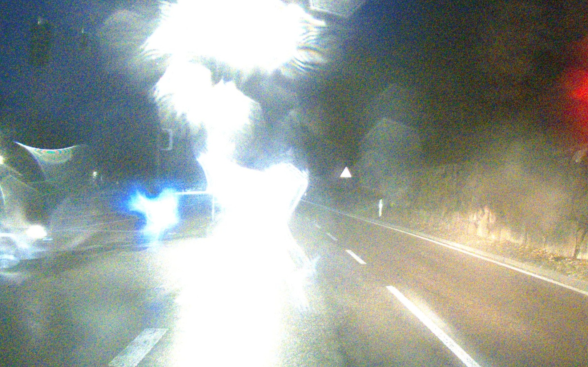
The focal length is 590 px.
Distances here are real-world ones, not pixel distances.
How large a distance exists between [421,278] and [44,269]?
23.9ft

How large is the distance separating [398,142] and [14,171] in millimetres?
27495

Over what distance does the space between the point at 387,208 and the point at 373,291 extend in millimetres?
22588

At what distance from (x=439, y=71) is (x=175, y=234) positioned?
1977 cm

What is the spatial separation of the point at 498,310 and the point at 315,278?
3.42 meters

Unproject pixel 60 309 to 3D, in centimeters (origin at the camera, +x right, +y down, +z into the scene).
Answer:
(-302, 156, 771)

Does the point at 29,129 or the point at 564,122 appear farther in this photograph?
the point at 29,129

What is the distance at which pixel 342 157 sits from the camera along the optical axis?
4523 cm

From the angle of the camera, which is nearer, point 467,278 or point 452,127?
point 467,278

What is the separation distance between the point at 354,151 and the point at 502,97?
20190mm

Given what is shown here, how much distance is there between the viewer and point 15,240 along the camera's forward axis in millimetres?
11253

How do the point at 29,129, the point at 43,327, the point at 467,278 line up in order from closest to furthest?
the point at 43,327 < the point at 467,278 < the point at 29,129

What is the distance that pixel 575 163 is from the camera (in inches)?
493

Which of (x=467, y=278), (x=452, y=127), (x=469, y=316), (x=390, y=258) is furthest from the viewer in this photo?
(x=452, y=127)

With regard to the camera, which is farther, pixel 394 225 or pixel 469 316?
pixel 394 225

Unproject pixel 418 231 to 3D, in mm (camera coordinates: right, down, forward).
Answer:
(4667, 1713, 21901)

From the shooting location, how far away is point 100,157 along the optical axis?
1845 cm

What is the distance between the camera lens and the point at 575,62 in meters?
24.3

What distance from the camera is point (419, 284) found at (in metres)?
9.85

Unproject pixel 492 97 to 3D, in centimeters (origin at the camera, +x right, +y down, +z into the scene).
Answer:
(904, -373, 2639)

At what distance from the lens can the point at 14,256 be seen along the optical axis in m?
11.3

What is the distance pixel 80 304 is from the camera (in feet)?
26.5

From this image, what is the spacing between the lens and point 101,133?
18.6 m
